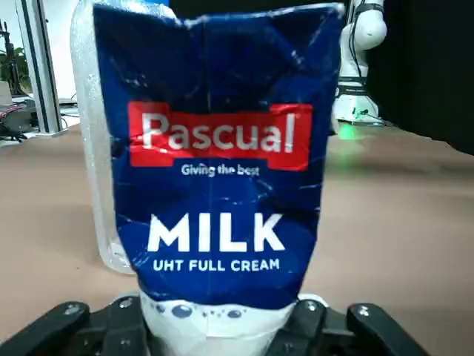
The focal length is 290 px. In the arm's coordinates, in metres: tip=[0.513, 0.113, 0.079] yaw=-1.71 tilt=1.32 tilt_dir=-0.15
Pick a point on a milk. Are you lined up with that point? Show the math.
Milk: at (215, 170)
Where the gripper would land if it went straight down: below the picture
Error right in the picture ≈ 0.001 m
Error up in the picture ≈ -0.056 m, ignoring height (the point only appears above the landing spot because of the viewpoint)
Picture right, in the arm's axes = (cos(yaw), sin(yaw)) = (cos(-1.71), sin(-1.71)) = (-0.139, -0.990)
Picture up, in the arm's axes = (-sin(yaw), cos(yaw)) = (0.990, -0.139)
Move = error right × picture right + error up × picture up = 0.001 × (-0.139, -0.990) + (-0.056) × (0.990, -0.139) = (-0.056, 0.007) m
Goal = tip + move = (0.513, 0.113) + (-0.056, 0.007) = (0.457, 0.120) m
Distance to move = √((-0.056)² + 0.007²) = 0.056 m
Lined up (within 0.02 m)? 0.056 ≥ 0.02, so no
